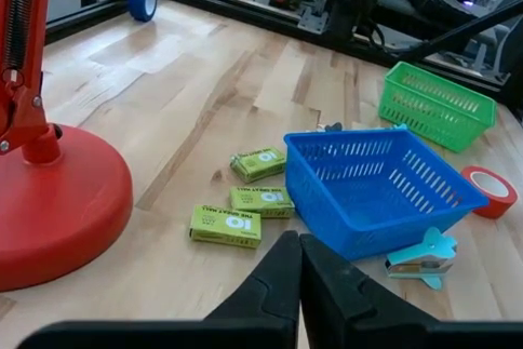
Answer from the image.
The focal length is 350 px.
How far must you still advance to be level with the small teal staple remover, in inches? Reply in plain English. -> Along where the gripper points, the separation between its tips and the small teal staple remover is 6.9 in.
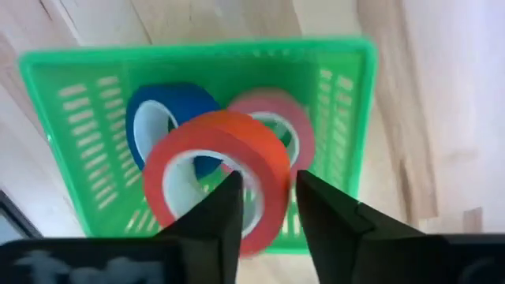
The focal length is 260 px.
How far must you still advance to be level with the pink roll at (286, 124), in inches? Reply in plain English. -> Along where the gripper points, the separation between its tips and the pink roll at (286, 124) is 1.8 in.
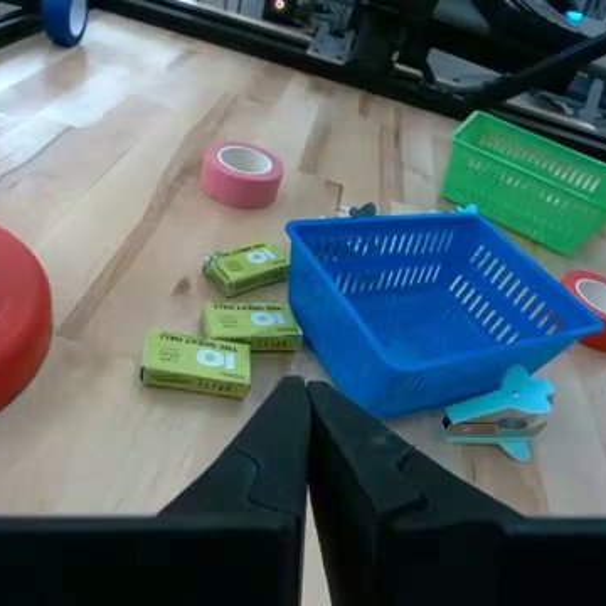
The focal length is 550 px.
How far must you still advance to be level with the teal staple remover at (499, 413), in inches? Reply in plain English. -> Along where the gripper points, the separation between its tips and the teal staple remover at (499, 413) is 7.0 in.
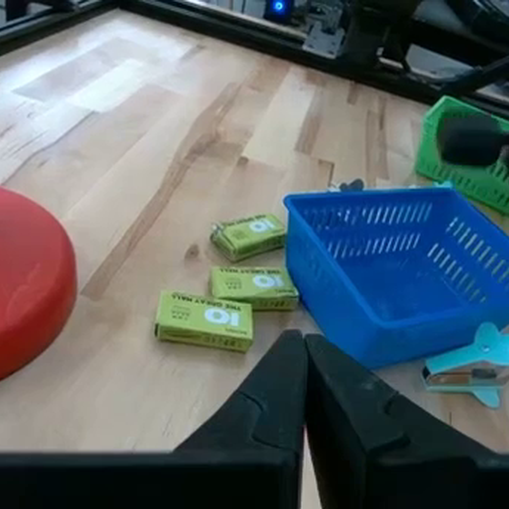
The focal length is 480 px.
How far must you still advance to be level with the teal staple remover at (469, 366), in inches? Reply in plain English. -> Along where the gripper points, the separation between its tips and the teal staple remover at (469, 366) is 6.9 in.
